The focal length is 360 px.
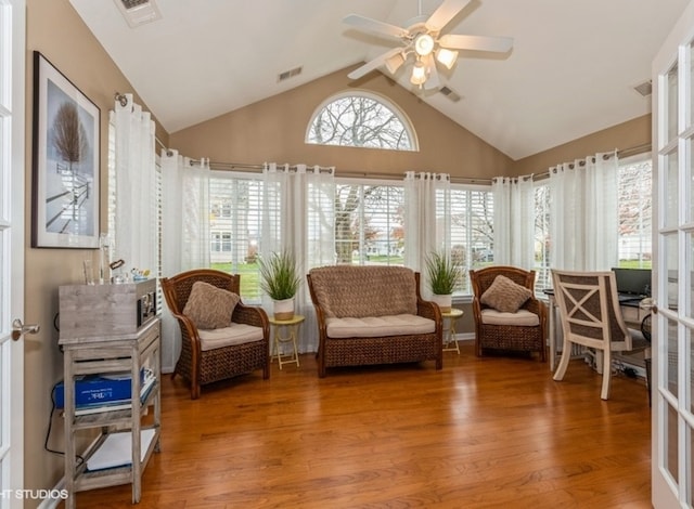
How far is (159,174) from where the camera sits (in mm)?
3568

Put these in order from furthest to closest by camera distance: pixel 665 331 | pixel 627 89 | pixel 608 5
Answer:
pixel 627 89
pixel 608 5
pixel 665 331

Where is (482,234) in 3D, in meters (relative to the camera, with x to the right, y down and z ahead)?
(1.90, -0.28, 5.01)

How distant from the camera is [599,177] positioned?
12.4 ft

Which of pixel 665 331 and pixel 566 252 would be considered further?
pixel 566 252

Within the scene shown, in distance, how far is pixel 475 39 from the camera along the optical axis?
2342 millimetres

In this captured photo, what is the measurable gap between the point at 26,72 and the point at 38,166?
15.4 inches

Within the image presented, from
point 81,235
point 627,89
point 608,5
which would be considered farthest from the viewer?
point 627,89

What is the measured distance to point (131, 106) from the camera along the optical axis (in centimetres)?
239

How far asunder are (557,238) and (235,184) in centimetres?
384

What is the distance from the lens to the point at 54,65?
172 cm

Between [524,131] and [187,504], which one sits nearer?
[187,504]

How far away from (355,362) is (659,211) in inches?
105

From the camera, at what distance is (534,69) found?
11.6ft

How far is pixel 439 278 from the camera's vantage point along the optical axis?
4.29 meters

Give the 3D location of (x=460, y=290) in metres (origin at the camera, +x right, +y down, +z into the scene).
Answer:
(1.57, 0.50, 4.93)

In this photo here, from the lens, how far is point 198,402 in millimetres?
2906

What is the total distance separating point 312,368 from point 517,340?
231 cm

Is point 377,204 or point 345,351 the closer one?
point 345,351

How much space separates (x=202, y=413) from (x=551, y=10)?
13.8 ft

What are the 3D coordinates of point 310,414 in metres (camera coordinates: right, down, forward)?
(-0.27, 1.21, 2.69)

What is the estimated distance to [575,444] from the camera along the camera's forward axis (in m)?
2.25

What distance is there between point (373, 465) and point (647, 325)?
8.28 ft
